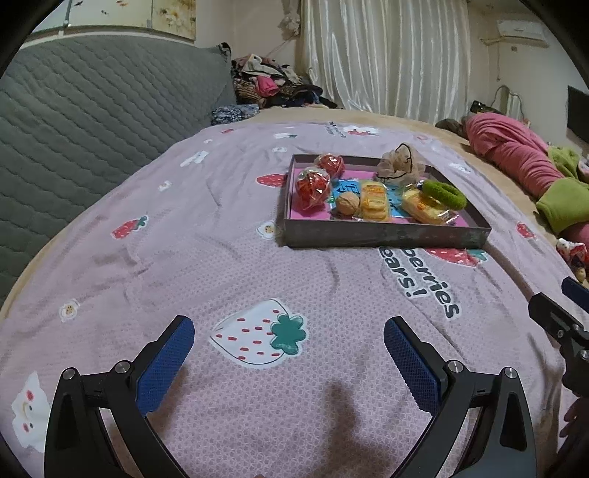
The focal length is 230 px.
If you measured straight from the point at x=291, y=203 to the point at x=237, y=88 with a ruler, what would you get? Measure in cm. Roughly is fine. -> 165 centimetres
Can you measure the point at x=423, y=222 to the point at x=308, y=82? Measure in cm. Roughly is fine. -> 246 centimetres
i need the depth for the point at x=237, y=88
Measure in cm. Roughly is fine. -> 139 centimetres
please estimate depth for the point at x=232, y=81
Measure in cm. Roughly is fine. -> 134 centimetres
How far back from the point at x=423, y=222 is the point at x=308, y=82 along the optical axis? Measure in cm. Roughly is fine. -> 168 centimetres
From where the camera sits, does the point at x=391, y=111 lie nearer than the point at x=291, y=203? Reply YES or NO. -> NO
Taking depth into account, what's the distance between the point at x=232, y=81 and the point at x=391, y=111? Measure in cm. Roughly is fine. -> 183 centimetres
